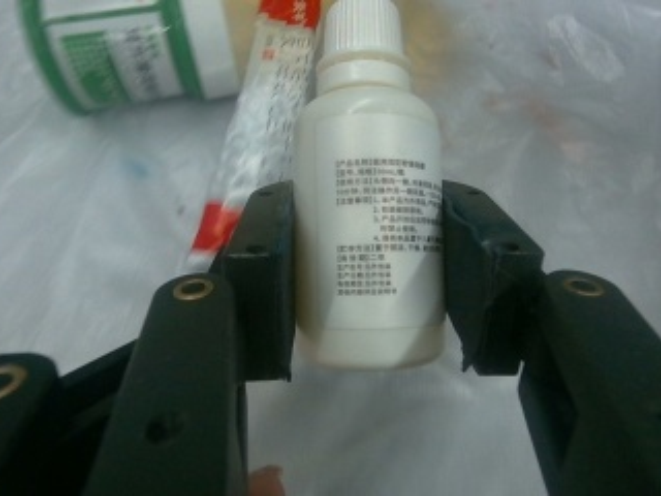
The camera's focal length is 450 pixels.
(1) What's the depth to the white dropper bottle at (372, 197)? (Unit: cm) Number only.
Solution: 9.4
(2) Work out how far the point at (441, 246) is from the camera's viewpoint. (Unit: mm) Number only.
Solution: 98
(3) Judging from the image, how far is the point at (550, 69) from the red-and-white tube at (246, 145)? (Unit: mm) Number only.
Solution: 129
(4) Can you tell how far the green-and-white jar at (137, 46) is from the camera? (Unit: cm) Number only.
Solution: 13.2
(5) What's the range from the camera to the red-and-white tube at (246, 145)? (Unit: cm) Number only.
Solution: 14.5
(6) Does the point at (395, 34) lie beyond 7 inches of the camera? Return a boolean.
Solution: false
